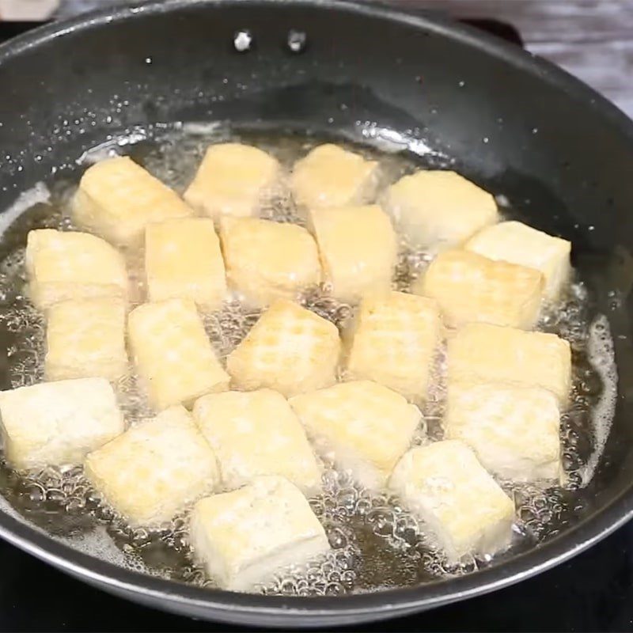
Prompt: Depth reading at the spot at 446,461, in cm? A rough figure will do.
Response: 47

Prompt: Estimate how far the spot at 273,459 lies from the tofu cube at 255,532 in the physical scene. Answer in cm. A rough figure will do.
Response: 4

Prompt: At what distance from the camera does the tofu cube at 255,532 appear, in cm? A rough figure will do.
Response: 44

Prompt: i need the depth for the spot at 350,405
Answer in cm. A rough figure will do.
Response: 49

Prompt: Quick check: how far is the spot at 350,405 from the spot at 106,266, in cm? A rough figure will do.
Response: 12

